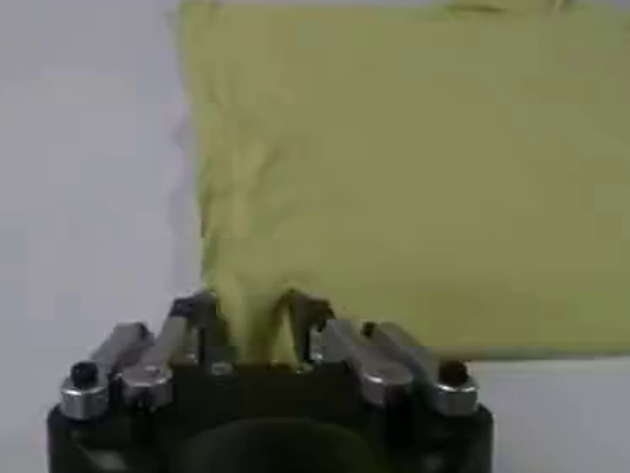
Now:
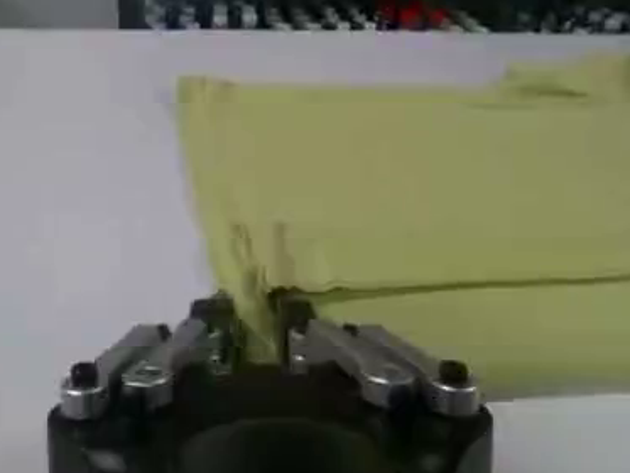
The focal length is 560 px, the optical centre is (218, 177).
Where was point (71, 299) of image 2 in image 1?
[59, 169]
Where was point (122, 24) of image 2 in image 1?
out of view
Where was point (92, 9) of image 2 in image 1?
out of view
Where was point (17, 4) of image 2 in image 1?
out of view
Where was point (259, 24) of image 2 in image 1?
out of view
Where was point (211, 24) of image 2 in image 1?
out of view
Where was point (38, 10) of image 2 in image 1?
out of view
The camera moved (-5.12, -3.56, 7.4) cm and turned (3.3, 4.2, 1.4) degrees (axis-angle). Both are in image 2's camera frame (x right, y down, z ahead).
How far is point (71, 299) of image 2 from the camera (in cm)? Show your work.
In image 1: (59, 169)
Lens distortion: small
With the camera's turn undone = (59, 169) rotated by (-3.3, -4.2, -1.4) degrees = (14, 206)
Shift in y = 206 - 299 = -93 px
Pixels from centre = 206 - 177 = 29 px
Depth = (focal length * move down - pixels from centre * move ahead) / shift = (560 * (-3.56) - 29 * 7.4) / (-93) = (-1993.6 - 214.6) / (-93) = -2208.2 / (-93) = 23.7 cm
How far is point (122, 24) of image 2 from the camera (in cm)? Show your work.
In image 1: out of view, so can't triangulate
Depth by eye ~ 116.7 cm
